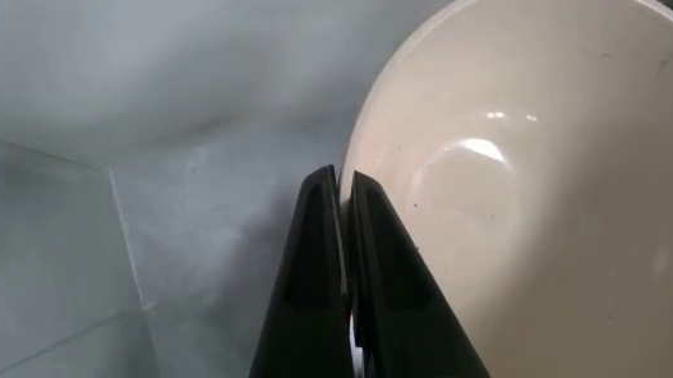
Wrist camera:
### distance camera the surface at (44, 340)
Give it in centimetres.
41.4 centimetres

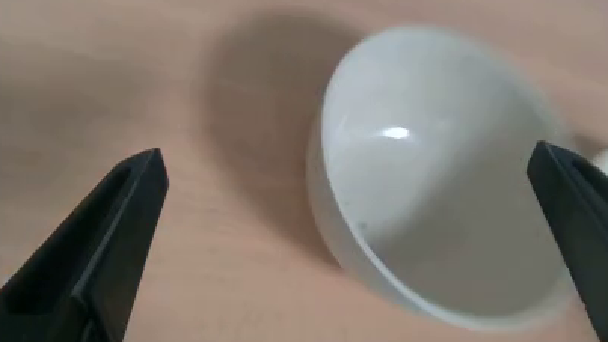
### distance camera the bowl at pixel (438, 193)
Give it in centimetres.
29.6 centimetres

